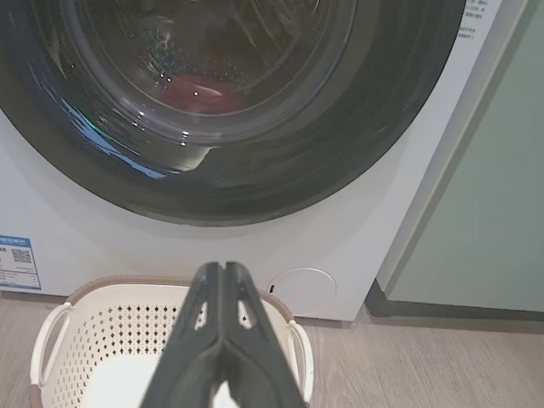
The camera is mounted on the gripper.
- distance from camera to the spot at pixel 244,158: 50.5 cm
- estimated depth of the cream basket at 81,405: 52.3 cm
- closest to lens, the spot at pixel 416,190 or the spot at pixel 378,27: The spot at pixel 378,27
